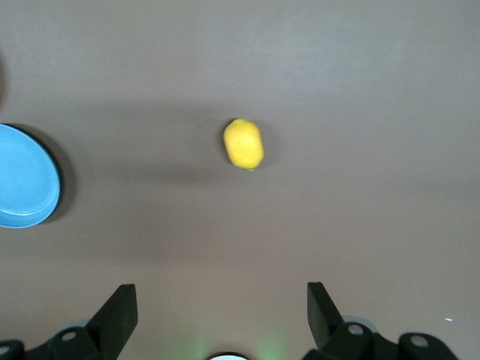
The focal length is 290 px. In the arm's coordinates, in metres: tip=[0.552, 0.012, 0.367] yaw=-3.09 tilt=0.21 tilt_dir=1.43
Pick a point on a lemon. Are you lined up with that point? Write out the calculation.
Lemon: at (242, 138)
Where the gripper would land: (240, 154)
Gap right in the picture ≈ 0.003 m
Gap up in the picture ≈ 0.026 m
Picture right, in the arm's axes = (cos(yaw), sin(yaw)) = (cos(-3.09), sin(-3.09)) = (-0.999, -0.052)
Picture up, in the arm's axes = (-sin(yaw), cos(yaw)) = (0.052, -0.999)
Move = gap right × picture right + gap up × picture up = 0.003 × (-0.999, -0.052) + 0.026 × (0.052, -0.999) = (-0.002, -0.026) m
New position = tip + move = (0.552, 0.012) + (-0.002, -0.026) = (0.550, -0.014) m
Distance to move = √((-0.002)² + (-0.026)²) = 0.026 m
Lined up (within 0.02 m)? 0.026 ≥ 0.02, so no
